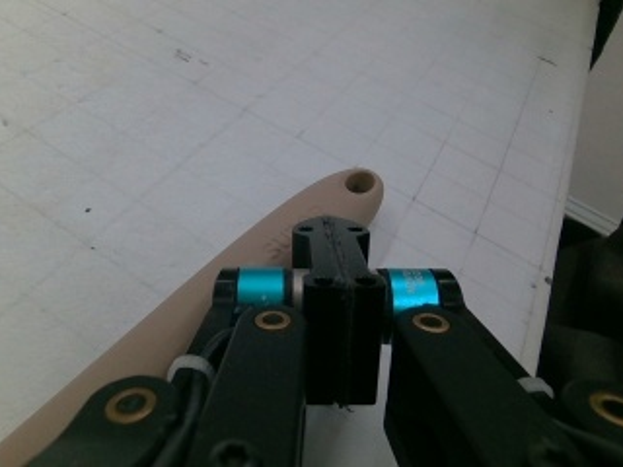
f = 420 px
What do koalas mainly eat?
Eucalyptus leaves
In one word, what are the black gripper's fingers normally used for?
Grasping
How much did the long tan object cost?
The photo doesn't show its price, so I can't tell.
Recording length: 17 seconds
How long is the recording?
17 seconds
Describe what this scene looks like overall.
A black robotic gripper with bright blue metallic parts reaches over a pale surface marked with faint grid lines. Under it lies a long tan object with a rounded end and a hole near the tip. Dark shapes and a light wall are visible at the right side.
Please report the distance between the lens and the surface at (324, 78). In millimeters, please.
about 188 mm
